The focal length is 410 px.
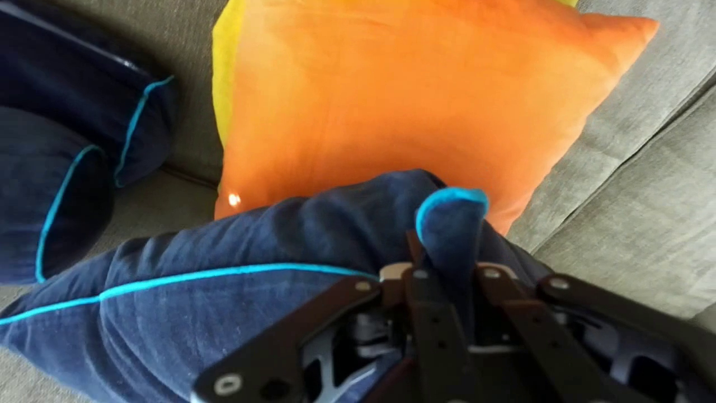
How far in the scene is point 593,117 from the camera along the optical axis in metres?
0.604

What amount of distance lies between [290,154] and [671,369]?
0.364m

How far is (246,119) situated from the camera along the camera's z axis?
43.1 centimetres

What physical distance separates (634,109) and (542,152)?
28.7 centimetres

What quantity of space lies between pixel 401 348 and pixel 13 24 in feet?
1.748

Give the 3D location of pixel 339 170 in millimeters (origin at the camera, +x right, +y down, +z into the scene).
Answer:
(-22, -34, 414)

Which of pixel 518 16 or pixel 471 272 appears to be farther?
pixel 518 16

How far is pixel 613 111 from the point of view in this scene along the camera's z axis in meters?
0.599

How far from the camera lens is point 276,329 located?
0.101m

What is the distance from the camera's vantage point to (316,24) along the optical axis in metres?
0.365

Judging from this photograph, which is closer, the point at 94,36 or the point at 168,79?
the point at 94,36

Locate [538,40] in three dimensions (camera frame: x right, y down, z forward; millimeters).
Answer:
(152, -141, 352)

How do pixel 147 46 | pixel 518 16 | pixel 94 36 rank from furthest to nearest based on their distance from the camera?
pixel 147 46
pixel 94 36
pixel 518 16

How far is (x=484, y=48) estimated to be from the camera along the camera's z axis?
35.6cm

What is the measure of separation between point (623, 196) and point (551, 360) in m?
0.753

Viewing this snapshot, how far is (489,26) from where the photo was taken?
350 millimetres

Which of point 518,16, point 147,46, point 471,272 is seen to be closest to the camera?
point 471,272

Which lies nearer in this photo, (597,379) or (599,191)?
(597,379)

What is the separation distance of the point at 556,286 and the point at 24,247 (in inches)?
17.41

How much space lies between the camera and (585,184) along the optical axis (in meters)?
0.689

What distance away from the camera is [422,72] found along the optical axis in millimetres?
367

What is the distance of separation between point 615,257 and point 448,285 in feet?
2.717

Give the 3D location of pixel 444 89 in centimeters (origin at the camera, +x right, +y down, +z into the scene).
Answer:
(7.7, -10.4, 37.2)
